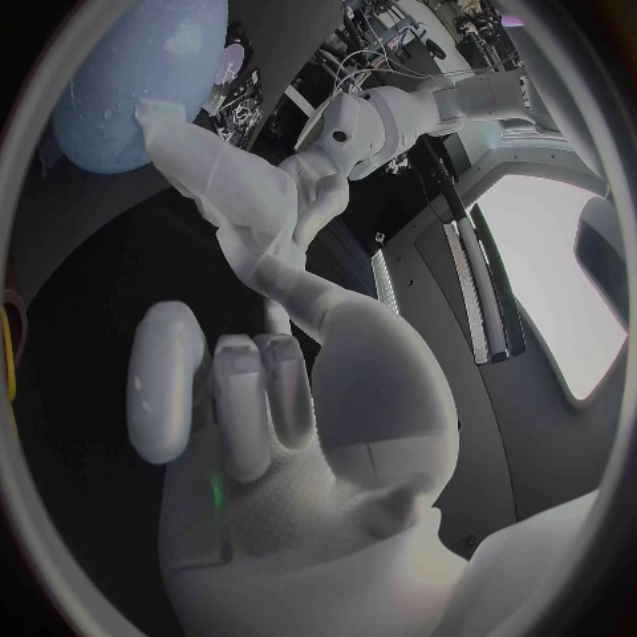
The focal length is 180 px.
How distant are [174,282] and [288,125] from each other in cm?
262.7

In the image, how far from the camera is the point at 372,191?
2341 mm

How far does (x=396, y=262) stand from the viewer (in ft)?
7.44

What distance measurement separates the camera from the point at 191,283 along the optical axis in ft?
1.79

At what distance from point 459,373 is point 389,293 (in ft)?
3.81

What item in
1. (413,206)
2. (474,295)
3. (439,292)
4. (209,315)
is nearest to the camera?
(474,295)

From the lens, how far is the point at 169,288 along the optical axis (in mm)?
476

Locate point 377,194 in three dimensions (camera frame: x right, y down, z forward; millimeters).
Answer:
(967, -1495, 2353)

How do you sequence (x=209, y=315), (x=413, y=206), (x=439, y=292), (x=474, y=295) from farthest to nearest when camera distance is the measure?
1. (x=413, y=206)
2. (x=439, y=292)
3. (x=209, y=315)
4. (x=474, y=295)

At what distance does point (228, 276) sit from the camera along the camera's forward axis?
0.68 m

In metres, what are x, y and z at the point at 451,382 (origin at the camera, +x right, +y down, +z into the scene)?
(1.069, 0.402, 1.101)

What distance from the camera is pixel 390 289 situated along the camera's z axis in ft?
6.87

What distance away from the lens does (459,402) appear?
996 millimetres

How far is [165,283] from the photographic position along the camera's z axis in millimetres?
469

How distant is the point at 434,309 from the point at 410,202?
1.66 m

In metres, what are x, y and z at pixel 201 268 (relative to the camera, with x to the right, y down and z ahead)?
(-0.429, -0.151, 0.592)

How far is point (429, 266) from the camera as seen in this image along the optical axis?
5.853 feet

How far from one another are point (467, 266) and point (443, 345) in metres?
1.17

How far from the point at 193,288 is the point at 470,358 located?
176.5 centimetres

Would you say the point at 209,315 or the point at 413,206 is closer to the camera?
the point at 209,315

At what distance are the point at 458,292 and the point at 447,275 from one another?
239 millimetres

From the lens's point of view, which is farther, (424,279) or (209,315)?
(424,279)

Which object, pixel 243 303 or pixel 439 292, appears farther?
pixel 439 292
